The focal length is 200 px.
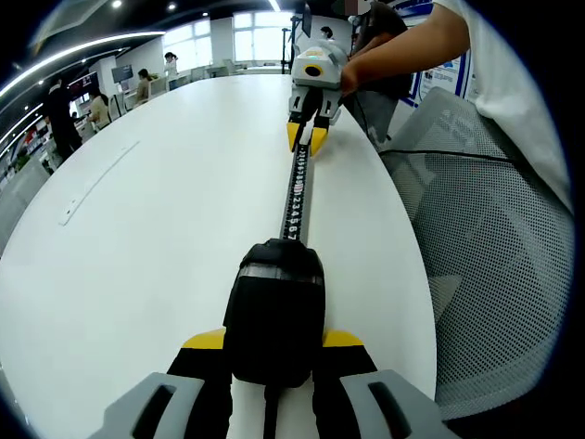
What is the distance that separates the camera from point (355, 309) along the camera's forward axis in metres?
0.153

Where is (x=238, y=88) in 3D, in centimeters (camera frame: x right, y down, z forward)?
(-24.3, -62.6, 76.0)

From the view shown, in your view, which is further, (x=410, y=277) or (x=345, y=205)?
(x=345, y=205)

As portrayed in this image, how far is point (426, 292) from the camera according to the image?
0.161 m

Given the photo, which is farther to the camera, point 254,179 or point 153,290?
point 254,179

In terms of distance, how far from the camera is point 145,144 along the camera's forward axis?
0.371 meters

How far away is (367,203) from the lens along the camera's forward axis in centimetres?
24.2

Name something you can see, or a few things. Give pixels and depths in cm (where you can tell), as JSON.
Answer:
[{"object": "blade", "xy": [294, 197], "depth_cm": 23.8}, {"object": "grey mesh chair", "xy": [477, 239]}]

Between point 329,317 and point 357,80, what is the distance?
402mm

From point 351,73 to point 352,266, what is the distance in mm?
350

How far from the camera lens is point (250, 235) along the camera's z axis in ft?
0.655

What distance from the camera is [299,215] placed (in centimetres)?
21.9

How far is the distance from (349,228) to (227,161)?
21.4 centimetres

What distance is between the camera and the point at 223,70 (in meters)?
2.900

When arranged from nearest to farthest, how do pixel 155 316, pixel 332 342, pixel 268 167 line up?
1. pixel 332 342
2. pixel 155 316
3. pixel 268 167

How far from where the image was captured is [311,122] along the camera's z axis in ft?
1.420

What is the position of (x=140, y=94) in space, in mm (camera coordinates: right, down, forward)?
(-2834, -2499, 2332)

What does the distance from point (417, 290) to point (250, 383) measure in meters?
0.178
